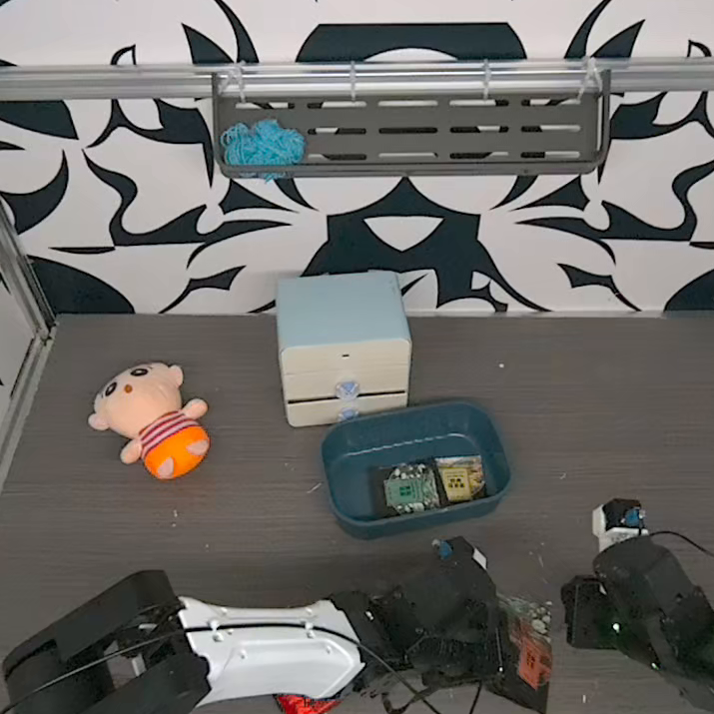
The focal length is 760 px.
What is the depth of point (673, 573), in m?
0.628
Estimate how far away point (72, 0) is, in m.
0.880
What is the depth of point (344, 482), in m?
1.010
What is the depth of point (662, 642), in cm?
61.6
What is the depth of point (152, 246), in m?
1.164
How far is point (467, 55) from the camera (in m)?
0.945
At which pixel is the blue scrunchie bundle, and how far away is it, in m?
(269, 141), 0.925 m
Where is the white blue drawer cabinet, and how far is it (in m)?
(346, 339), 0.986 m
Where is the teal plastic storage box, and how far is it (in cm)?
(430, 461), 104.2 cm
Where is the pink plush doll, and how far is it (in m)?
(146, 404), 1.020 m
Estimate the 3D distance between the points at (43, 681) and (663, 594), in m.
0.470
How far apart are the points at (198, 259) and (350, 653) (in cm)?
76.1
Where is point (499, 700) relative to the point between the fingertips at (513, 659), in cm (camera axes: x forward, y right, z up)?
1.9, -1.2, -5.3
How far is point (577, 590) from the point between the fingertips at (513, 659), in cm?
14.2
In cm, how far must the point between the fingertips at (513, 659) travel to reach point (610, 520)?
19.7
